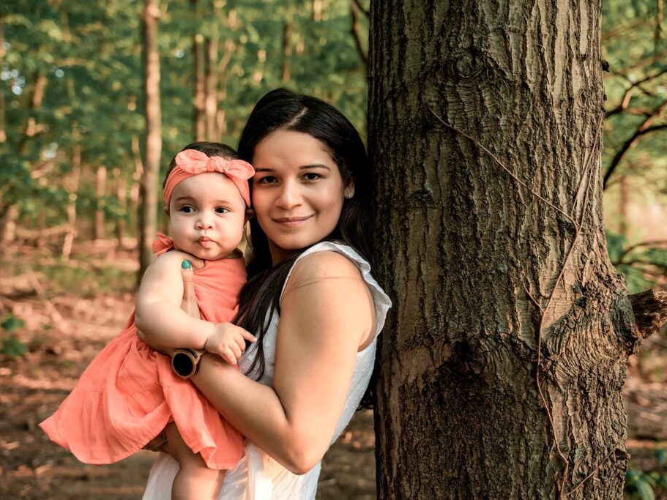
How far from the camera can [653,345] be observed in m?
5.05

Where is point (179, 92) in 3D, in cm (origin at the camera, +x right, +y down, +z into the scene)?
(-377, -386, 1358)

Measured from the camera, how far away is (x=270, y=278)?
1.65 m

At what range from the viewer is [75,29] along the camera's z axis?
427 inches

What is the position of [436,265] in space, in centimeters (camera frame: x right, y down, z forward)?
(29, 4, 154)

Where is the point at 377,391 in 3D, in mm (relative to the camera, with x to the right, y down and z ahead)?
(136, 438, 1723)

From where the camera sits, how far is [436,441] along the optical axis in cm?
152

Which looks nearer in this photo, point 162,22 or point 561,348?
point 561,348

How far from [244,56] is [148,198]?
7.62 metres

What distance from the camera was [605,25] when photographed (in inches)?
182

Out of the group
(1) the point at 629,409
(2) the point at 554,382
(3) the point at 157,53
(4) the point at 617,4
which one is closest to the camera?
(2) the point at 554,382

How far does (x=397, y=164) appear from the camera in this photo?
5.40ft

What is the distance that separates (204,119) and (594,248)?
11.6 meters

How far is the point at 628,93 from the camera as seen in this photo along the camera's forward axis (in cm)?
228

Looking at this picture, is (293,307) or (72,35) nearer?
(293,307)

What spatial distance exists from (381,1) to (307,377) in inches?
45.9

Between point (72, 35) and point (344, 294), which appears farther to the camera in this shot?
point (72, 35)

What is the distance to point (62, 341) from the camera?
7770 mm

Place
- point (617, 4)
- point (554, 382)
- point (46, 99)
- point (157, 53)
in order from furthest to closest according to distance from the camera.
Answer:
1. point (46, 99)
2. point (157, 53)
3. point (617, 4)
4. point (554, 382)

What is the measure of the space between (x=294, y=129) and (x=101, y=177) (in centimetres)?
1847

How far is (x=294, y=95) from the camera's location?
5.77ft

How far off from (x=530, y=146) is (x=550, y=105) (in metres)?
0.12

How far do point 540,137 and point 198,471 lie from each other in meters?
1.33
